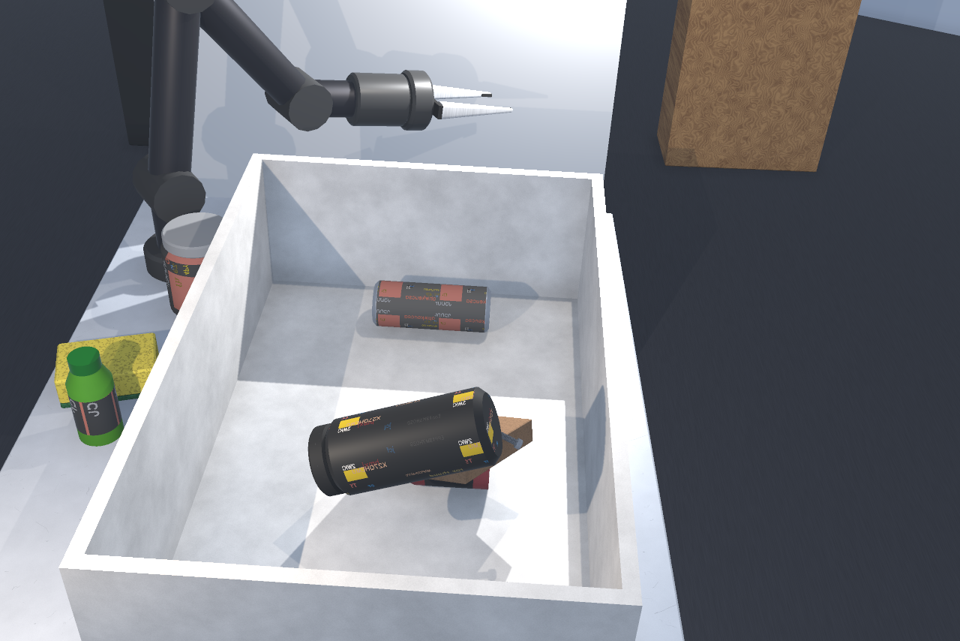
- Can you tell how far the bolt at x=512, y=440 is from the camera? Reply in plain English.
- It's 92.7 centimetres away.
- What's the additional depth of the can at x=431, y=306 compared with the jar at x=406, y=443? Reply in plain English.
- 35.4 centimetres behind.
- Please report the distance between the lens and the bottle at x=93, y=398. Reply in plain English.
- It's roughly 101.2 centimetres from the lens.
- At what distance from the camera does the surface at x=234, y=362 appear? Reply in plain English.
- 111.5 centimetres, roughly.
